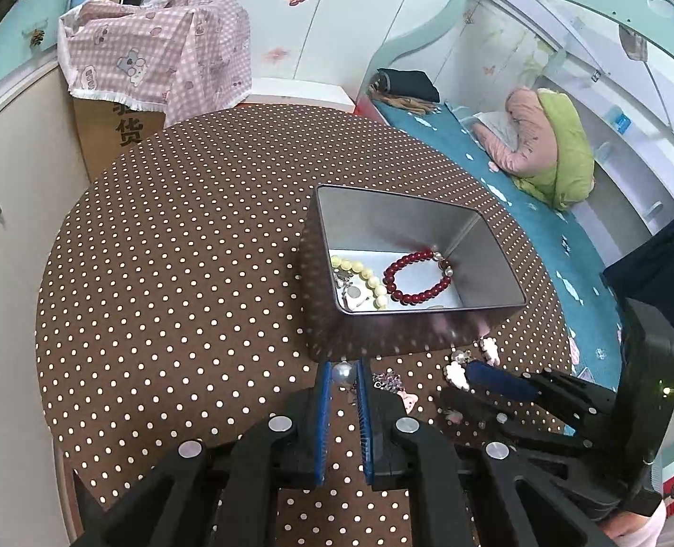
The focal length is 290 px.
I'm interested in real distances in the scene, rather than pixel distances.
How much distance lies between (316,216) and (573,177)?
1.548 m

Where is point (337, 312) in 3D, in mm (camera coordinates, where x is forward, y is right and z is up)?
(137, 0, -18)

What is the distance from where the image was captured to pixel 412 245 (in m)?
0.259

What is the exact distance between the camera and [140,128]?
0.710 meters

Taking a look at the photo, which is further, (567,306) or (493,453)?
(567,306)

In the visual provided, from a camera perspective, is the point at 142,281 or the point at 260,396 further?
the point at 142,281

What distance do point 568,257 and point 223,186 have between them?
135.9cm

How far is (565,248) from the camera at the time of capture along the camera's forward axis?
3.412 feet

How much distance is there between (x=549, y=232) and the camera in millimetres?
1069

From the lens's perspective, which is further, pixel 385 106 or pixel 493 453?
pixel 385 106

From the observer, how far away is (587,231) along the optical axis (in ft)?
4.155

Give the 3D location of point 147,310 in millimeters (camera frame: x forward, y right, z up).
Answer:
(173, -133, -23)

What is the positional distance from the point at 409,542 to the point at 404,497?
0.034 metres

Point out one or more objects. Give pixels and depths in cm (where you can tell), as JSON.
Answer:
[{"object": "teal-covered bed", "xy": [511, 177], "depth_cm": 125.5}, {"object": "metal tin", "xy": [392, 196], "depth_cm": 20.4}, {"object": "cream bead bracelet", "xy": [364, 276]}, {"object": "red bead bracelet", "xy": [418, 278]}, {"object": "pink checked cloth", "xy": [155, 58]}, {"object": "round brown dotted table", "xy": [179, 262], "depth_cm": 20.2}]

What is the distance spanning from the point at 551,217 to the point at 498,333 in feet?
4.471

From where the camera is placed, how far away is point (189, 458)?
0.195 ft

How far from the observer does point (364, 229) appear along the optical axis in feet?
0.760

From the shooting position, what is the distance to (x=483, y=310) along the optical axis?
0.541 feet
